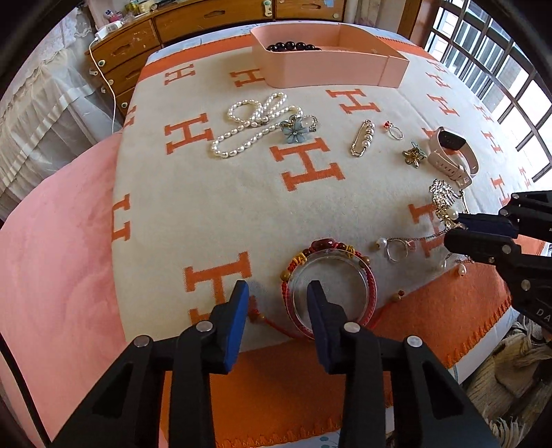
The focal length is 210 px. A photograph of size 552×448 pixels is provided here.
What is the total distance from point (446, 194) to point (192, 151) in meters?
0.208

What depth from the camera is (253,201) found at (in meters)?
0.147

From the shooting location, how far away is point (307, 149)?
16.1 centimetres

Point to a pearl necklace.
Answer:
[233,131]

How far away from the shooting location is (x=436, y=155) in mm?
144

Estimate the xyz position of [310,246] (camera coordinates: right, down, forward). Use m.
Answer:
(0.023, 0.008, 0.136)

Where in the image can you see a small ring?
(394,131)

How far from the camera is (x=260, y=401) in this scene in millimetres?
105

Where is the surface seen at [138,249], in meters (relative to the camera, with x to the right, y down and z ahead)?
(-0.105, 0.012, 0.138)

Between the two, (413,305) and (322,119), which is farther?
(322,119)

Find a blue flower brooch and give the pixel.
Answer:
(294, 132)

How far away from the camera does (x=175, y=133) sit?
0.567 feet

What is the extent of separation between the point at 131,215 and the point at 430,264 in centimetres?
24.1

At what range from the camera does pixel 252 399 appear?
0.348 ft

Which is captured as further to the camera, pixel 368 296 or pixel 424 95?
pixel 424 95

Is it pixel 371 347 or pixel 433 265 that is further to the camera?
pixel 433 265

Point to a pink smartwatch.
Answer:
(452, 155)

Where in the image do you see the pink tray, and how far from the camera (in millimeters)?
(331, 65), 165 millimeters

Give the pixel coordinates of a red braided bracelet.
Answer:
[327,246]

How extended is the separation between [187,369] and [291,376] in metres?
0.082

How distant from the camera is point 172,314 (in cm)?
12.4

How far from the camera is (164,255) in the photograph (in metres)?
0.137

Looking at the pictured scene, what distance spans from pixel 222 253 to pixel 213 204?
0.122ft
